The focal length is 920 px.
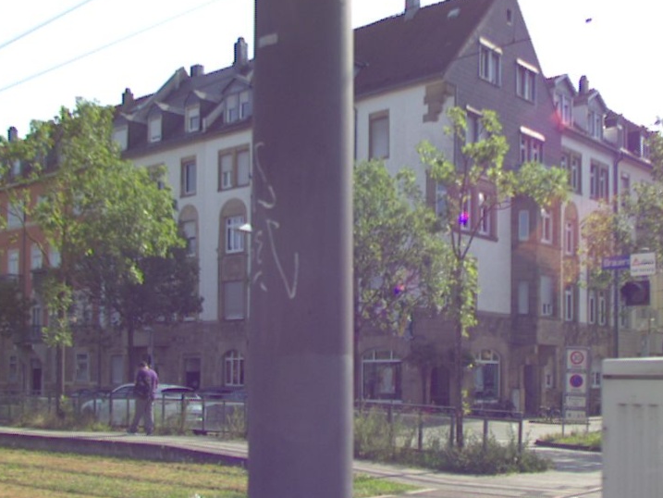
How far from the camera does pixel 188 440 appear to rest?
2072cm

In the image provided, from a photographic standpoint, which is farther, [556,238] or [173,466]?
[556,238]

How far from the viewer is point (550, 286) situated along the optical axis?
154 ft

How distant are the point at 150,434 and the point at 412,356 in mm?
21993

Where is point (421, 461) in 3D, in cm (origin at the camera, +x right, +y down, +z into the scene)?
(160, 369, 1623)

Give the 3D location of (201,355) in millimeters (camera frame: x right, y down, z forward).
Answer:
(-7248, 5763, 50905)

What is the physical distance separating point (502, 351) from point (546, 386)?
17.1 ft

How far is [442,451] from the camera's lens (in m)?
16.0

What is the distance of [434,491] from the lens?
13.2 m

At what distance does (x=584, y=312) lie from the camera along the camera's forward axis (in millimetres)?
51351

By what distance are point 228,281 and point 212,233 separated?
9.86 ft

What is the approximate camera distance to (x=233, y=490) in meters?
12.7

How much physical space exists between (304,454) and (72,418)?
8757 mm

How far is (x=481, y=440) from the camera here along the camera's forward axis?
15862 mm

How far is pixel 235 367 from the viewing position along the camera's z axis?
2062 inches

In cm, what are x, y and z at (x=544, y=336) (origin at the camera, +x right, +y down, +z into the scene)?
(1048, 422, 4548)

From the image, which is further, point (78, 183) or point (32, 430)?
point (32, 430)

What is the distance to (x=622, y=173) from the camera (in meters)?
56.5

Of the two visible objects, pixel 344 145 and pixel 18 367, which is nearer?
pixel 344 145

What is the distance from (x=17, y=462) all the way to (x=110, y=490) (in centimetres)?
538

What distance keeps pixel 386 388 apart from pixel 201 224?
15.3 metres

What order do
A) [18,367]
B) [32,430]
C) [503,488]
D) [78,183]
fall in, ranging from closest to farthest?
[503,488], [78,183], [32,430], [18,367]

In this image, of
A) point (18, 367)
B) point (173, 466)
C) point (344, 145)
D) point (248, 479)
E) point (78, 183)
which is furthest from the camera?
point (18, 367)
